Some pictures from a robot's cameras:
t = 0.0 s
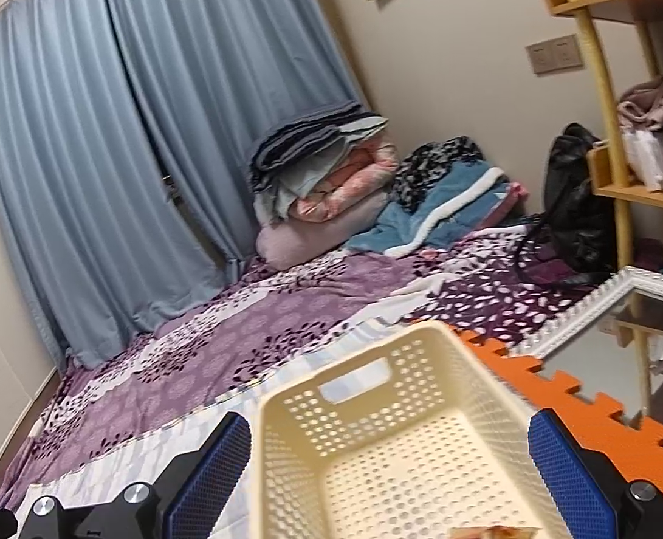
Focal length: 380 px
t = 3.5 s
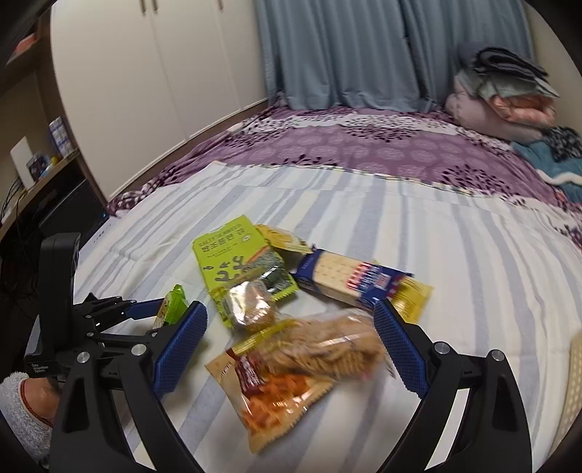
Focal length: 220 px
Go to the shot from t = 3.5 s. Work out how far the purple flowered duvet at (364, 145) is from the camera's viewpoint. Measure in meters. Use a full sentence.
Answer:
The purple flowered duvet at (364, 145) appears at a camera distance of 0.709 metres.
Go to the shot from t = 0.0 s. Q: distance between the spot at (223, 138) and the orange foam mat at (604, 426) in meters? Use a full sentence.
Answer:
The orange foam mat at (604, 426) lies at a distance from the spot at (223, 138) of about 1.715 metres.
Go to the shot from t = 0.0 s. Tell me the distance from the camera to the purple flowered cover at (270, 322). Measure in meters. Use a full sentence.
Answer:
The purple flowered cover at (270, 322) sits 1.080 metres from the camera.
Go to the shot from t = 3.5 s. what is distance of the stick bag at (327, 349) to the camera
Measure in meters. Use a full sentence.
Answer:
The picture puts the stick bag at (327, 349) at a depth of 0.144 metres.
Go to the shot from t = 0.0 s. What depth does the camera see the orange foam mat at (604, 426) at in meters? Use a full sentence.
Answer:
The estimated depth of the orange foam mat at (604, 426) from the camera is 0.244 metres.
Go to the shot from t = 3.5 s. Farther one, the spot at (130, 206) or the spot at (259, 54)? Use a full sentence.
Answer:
Of the spot at (130, 206) and the spot at (259, 54), the one sitting further away is the spot at (259, 54).
